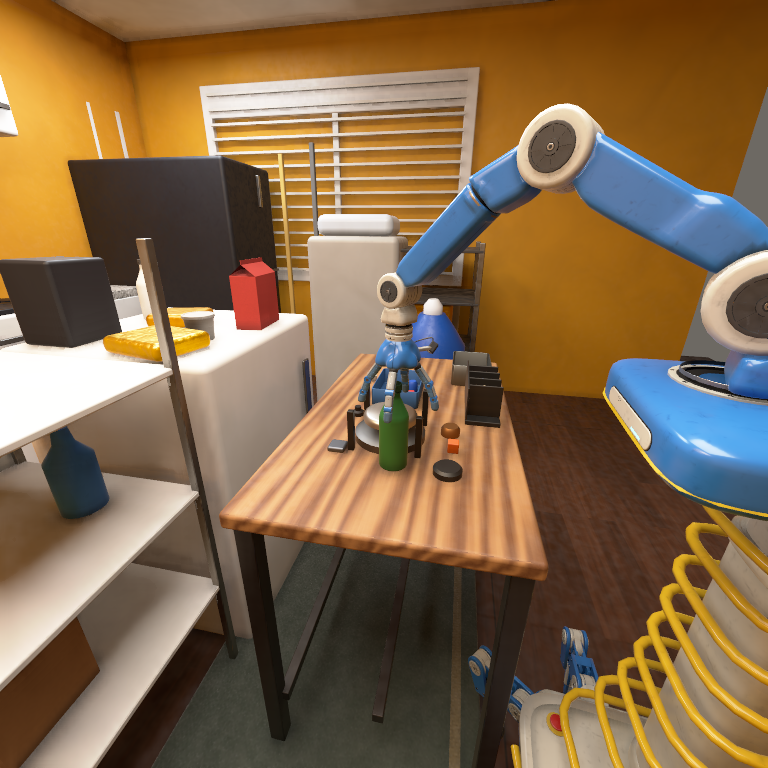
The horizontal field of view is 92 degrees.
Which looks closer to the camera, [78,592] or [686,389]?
[686,389]

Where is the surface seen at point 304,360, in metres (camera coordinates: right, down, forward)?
(-0.326, -0.096, 1.524)

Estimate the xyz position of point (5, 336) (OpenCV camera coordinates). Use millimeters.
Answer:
(-2130, -267, 2090)

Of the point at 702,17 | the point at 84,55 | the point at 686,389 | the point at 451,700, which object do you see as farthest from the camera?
the point at 84,55

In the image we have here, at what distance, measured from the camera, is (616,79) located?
100.73 inches

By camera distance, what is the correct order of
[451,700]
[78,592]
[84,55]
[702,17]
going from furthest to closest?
[84,55] → [702,17] → [451,700] → [78,592]

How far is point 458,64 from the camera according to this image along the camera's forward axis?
2697 millimetres

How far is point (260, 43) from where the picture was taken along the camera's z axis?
9.477ft

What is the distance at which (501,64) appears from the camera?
265.0 centimetres

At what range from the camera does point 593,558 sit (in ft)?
5.56

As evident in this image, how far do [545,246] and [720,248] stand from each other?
2.92 metres

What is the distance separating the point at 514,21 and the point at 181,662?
400.2cm

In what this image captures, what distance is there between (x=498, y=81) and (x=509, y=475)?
3067 millimetres

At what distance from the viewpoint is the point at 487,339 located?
11.081 ft

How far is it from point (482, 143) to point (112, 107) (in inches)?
117.80

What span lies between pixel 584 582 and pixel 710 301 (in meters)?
1.56

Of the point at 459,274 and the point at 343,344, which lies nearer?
the point at 343,344

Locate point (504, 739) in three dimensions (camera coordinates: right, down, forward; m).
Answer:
(0.351, 1.036, 1.082)

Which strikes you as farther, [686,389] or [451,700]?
[451,700]

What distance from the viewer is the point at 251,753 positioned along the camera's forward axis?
1.03 meters

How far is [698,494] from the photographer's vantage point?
1.169 feet

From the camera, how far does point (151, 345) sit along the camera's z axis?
941 millimetres

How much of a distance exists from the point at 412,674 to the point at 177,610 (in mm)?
764
